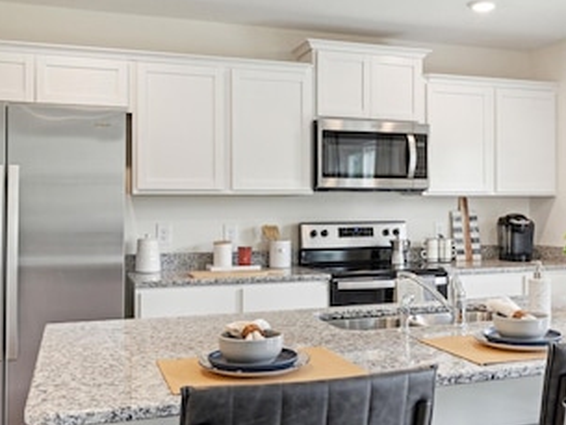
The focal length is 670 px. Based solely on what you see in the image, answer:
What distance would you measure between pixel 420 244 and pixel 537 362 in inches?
124

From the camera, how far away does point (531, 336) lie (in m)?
1.72

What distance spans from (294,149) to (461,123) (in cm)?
121

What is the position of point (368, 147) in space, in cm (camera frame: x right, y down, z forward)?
(55, -41, 420)

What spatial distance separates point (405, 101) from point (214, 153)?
130cm

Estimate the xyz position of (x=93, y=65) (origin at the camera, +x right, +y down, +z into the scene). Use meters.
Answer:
(-1.03, -0.80, 3.83)

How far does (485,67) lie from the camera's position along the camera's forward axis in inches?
192

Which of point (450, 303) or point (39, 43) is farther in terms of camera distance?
point (39, 43)

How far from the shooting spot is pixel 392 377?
1180 millimetres

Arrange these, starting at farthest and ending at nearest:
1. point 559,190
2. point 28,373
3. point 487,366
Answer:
point 559,190 → point 28,373 → point 487,366

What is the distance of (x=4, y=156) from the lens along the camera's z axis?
3.21 meters

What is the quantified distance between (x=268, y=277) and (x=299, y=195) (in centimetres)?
84

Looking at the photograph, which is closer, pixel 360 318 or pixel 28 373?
pixel 360 318

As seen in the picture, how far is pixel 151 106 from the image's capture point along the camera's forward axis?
388cm

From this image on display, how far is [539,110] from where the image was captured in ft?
15.3

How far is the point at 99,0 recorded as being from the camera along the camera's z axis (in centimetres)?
392

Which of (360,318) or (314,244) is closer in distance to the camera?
(360,318)

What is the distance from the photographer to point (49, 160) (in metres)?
3.28

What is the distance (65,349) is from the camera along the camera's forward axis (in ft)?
5.96

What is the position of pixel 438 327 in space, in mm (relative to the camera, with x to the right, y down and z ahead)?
(496, 365, 2059)

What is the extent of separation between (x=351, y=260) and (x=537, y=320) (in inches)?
107

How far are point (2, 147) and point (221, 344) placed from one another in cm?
210

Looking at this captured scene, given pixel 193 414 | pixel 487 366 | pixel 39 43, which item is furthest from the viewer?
pixel 39 43
